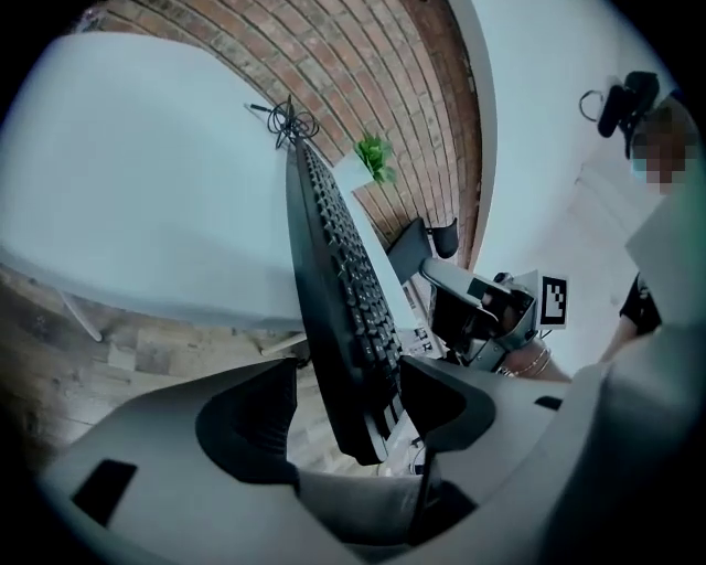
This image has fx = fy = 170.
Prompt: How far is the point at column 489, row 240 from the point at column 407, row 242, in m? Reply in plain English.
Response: Between the point at column 489, row 240 and the point at column 407, row 242, the distance is 0.879 meters.

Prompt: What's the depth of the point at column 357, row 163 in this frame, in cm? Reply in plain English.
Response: Relative to the camera, the point at column 357, row 163 sits at a depth of 38.1 centimeters.

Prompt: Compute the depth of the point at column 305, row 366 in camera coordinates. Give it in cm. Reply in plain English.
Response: Along the camera's viewing axis, the point at column 305, row 366 is 90.3 centimeters out.

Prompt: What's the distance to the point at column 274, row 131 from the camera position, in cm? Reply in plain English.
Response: From the lens, the point at column 274, row 131 is about 19.4 centimeters away.

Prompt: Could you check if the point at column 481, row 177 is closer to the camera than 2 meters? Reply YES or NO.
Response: YES

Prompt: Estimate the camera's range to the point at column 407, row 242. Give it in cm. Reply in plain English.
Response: The z-distance from the camera to the point at column 407, row 242 is 90.7 centimeters.

